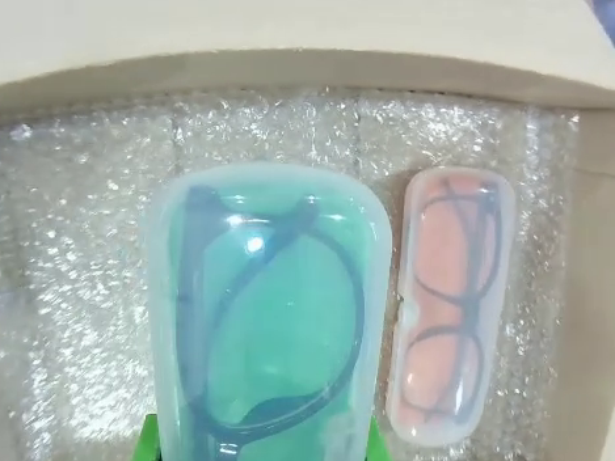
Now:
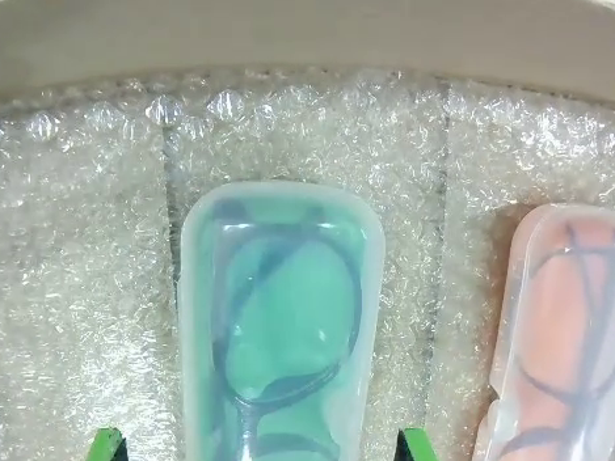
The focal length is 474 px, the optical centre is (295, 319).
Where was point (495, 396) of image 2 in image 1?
[401, 299]
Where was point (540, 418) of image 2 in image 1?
[438, 315]
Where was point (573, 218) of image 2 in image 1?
[449, 174]
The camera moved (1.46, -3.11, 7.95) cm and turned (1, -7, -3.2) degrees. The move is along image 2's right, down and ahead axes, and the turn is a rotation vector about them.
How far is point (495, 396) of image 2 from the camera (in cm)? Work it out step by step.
In image 1: (401, 299)
Lens distortion: too large to triangulate
Depth by eye ≈ 17.8 cm
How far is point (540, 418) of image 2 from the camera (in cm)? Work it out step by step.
In image 1: (438, 315)
Lens distortion: too large to triangulate
Depth by eye ≈ 16.5 cm
